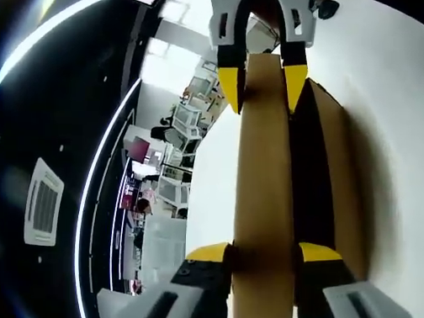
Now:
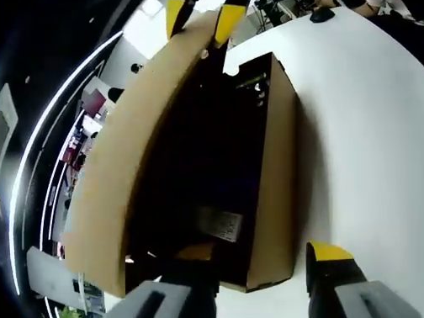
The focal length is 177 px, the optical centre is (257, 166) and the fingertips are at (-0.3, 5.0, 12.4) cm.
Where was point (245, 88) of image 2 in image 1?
[298, 121]
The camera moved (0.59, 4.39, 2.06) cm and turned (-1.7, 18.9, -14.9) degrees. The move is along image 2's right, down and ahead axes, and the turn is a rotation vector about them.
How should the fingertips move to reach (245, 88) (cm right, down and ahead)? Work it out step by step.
In image 1: (298, 121)
Lens distortion: too large to triangulate
Depth: about 25.3 cm
Right of the camera: about -1.9 cm
Down from the camera: about -11.9 cm
From the fingertips = (right, down, depth) - fingertips = (-1.9, -11.9, 25.3) - (-0.3, 5.0, 12.4) = (-1.6, -16.9, 12.9) cm
Between the fingers? no
